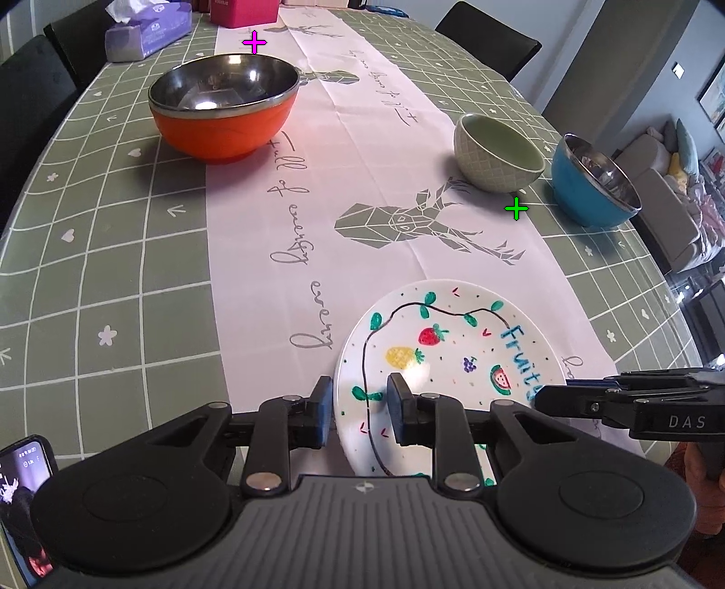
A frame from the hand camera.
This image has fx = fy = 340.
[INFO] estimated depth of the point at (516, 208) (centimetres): 32
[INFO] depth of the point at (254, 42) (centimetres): 43
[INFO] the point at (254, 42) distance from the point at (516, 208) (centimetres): 50
